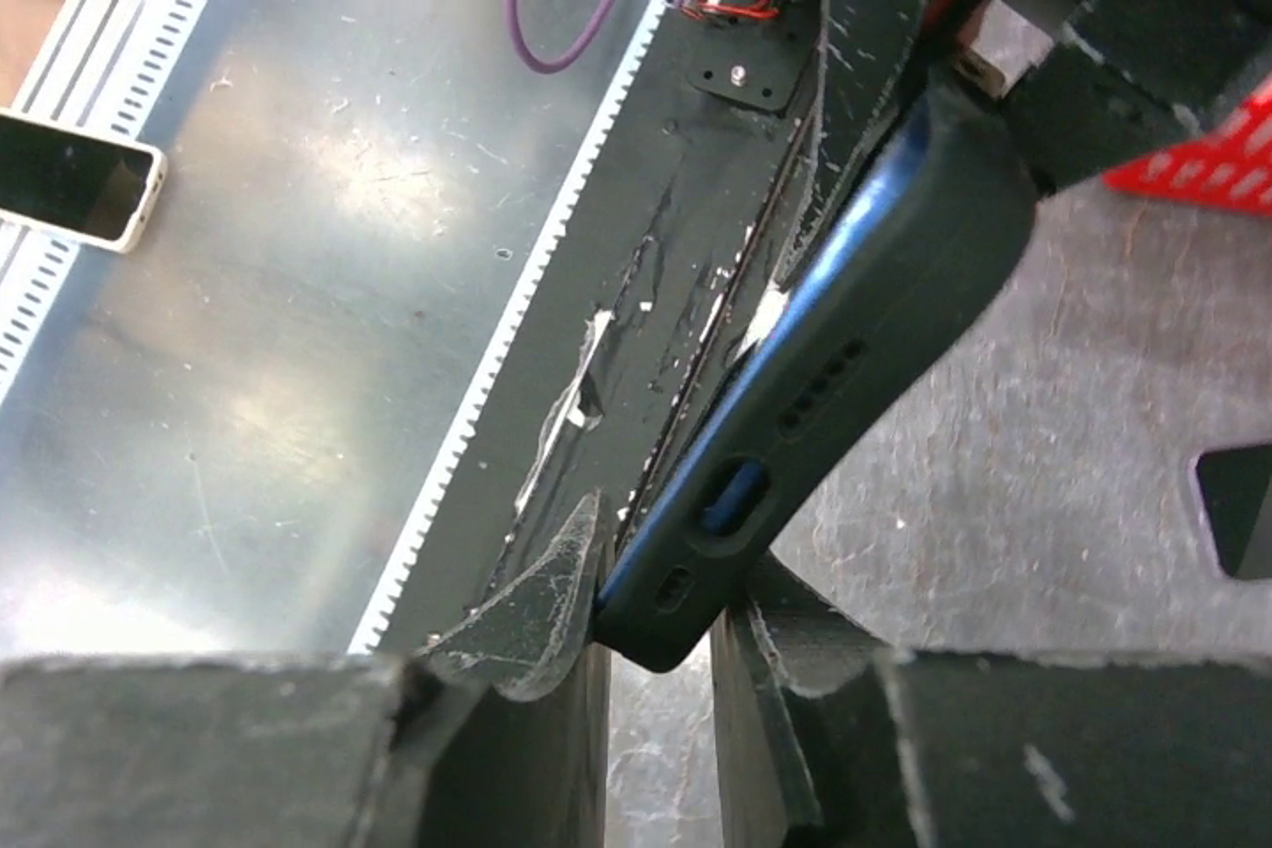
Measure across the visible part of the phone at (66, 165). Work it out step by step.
Real span ≈ 7.9 cm
Edges: (47, 230), (77, 130)
Span in the image = sqrt((77 - 47)^2 + (230 - 130)^2) = 104 px
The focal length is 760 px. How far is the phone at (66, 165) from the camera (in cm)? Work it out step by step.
Depth = focal length * real span / span in the image = 760 * 7.9 / 104 = 57.7 cm
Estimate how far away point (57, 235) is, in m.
0.57
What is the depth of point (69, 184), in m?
0.56
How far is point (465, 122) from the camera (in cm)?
51.7
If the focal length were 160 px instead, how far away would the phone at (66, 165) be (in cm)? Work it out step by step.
Depth = focal length * real span / span in the image = 160 * 7.9 / 104 = 12.2 cm
